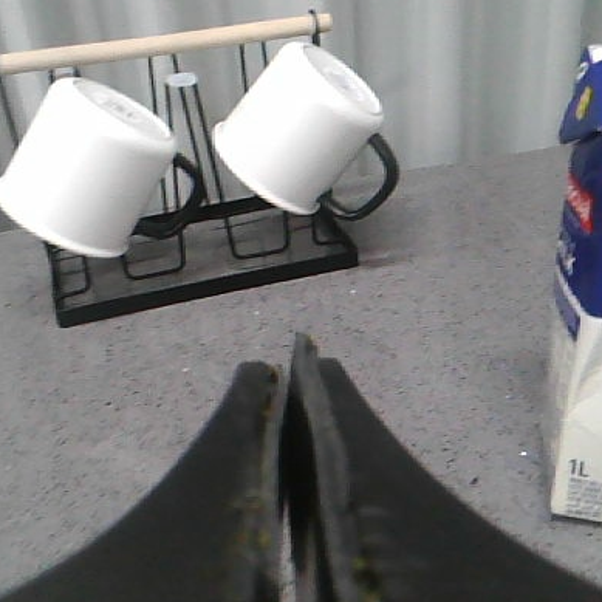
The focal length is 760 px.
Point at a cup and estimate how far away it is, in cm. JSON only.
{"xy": [92, 157], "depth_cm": 45.5}
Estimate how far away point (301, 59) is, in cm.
48.9
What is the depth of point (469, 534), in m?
0.071
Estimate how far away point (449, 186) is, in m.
0.692
